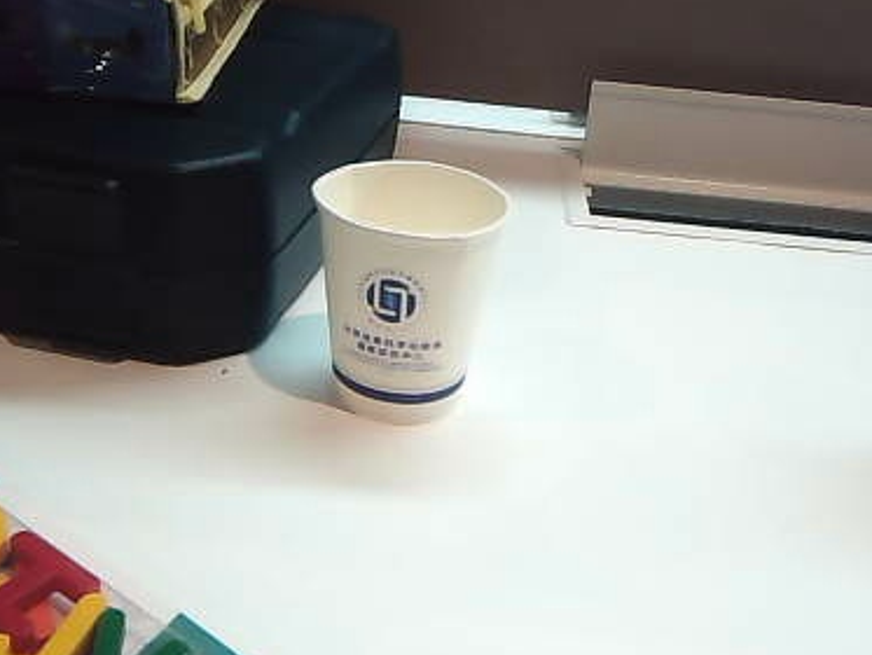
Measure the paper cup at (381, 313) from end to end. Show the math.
Actual size: about 10.2 cm
Edges: (357, 411), (420, 161)
Size in pixels = sqrt((420 - 357)^2 + (411 - 161)^2) = 258 px
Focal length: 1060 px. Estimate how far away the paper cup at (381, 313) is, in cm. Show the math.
Depth = focal length * actual size / size in pixels = 1060 * 10.2 / 258 = 41.9 cm
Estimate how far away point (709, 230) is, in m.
0.62
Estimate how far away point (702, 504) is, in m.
0.39
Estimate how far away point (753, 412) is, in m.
0.45
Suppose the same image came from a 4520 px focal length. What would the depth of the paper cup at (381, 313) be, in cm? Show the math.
Depth = focal length * actual size / size in pixels = 4520 * 10.2 / 258 = 178.7 cm
